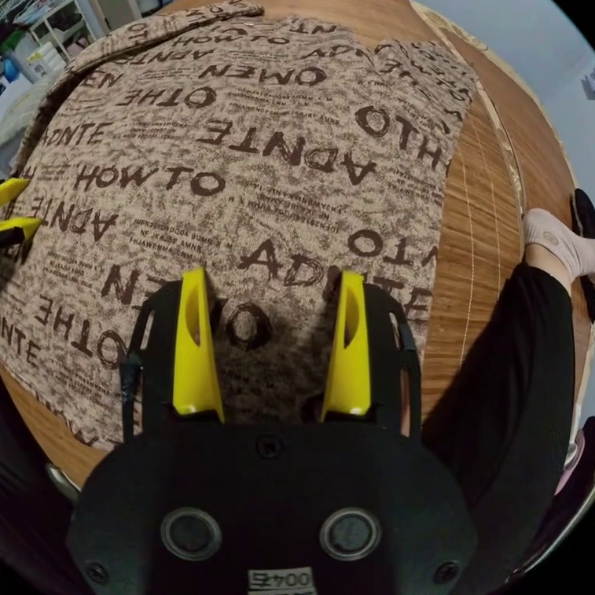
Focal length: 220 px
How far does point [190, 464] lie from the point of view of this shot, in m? 0.041 meters, roughly.
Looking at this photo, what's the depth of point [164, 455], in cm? The depth is 4.1 centimeters.
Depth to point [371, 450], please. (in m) Its depth is about 0.048 meters.
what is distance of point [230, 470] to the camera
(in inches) Estimated at 1.7 inches.
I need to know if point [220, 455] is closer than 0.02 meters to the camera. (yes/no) no
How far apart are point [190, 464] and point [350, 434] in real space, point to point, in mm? roughly 42 millimeters
